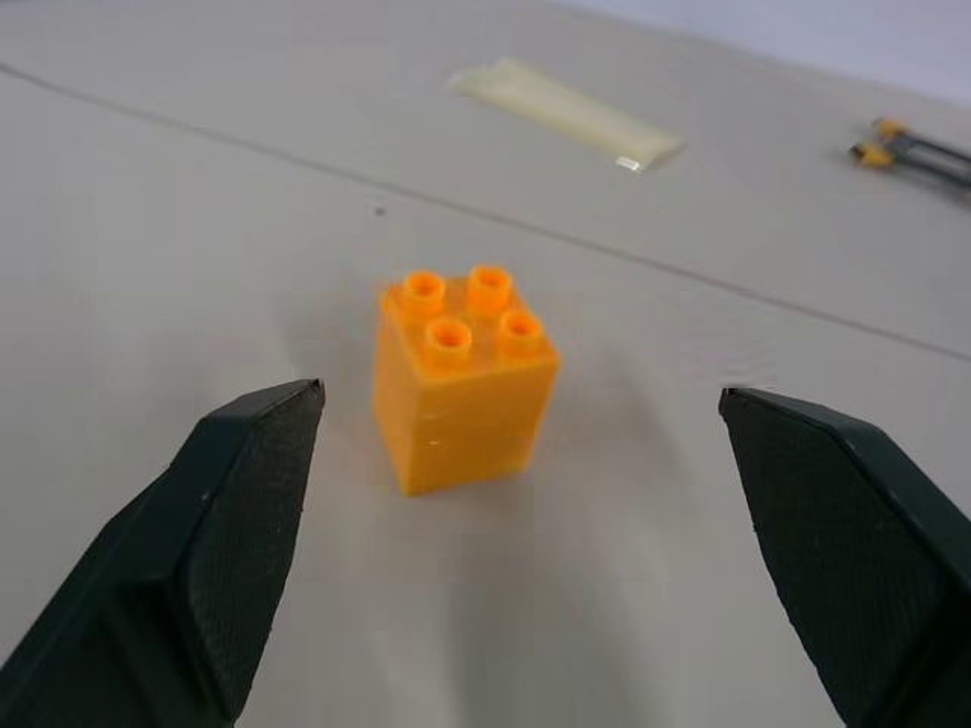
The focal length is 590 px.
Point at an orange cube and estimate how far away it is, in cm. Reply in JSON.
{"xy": [466, 364], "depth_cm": 11.9}
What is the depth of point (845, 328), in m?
0.208
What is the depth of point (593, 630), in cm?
11.6
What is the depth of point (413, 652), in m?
0.106
